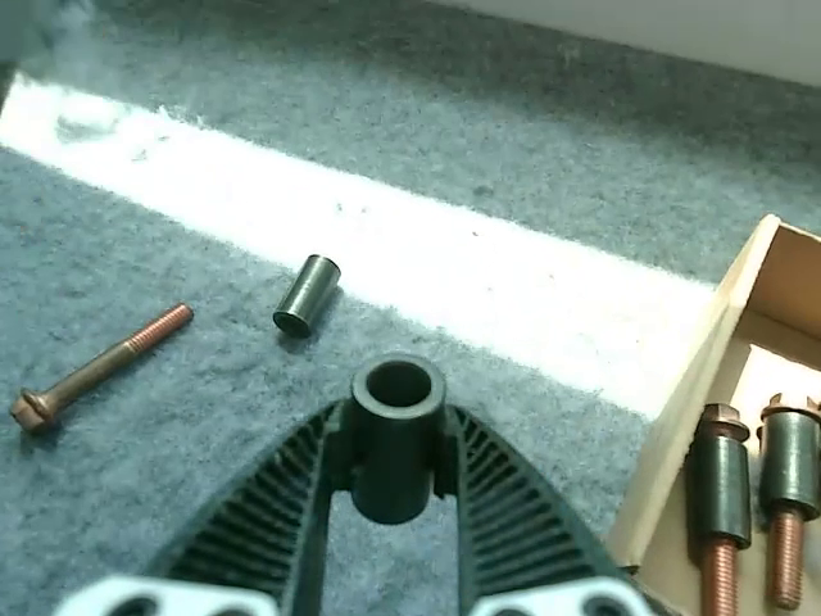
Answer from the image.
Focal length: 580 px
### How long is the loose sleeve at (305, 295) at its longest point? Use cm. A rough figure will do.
approximately 4 centimeters

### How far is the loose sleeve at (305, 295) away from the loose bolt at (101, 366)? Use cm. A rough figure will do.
approximately 8 centimeters

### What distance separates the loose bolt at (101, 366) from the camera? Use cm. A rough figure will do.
approximately 23 centimeters

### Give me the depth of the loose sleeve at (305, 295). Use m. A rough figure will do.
approximately 0.25 meters

